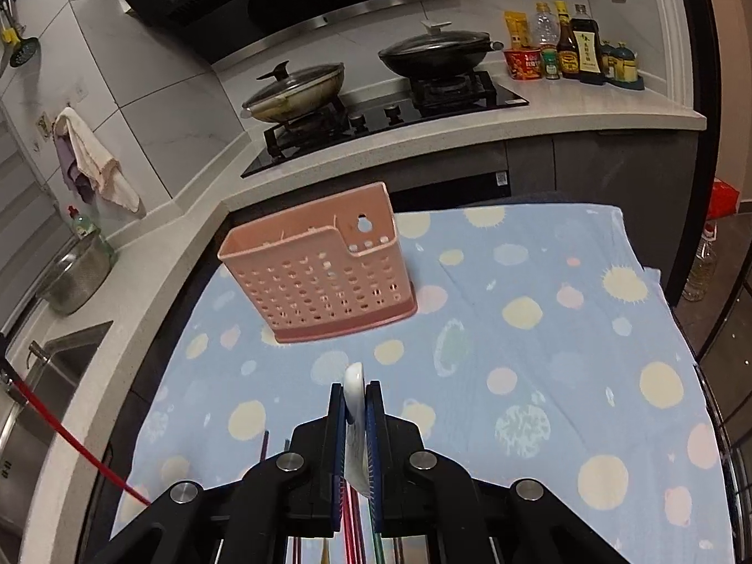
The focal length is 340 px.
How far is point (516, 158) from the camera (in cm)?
65.4
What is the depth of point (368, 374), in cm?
36.0
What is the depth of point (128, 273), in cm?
69.0
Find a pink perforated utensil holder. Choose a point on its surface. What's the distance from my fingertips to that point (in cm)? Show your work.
Where the fingertips would meet: pixel (359, 404), depth ≈ 12.9 cm
Pink perforated utensil holder: pixel (321, 269), depth ≈ 34.4 cm
Ahead = object depth - fingertip depth = 34.4 - 12.9 = 21.5 cm
Right of the fingertips ≈ -3.6 cm
Down from the fingertips ≈ -7.8 cm
Straight-line distance = √(ahead² + right² + down²) = √(21.5² + (-3.6)² + (-7.8)²) = 23.2 cm
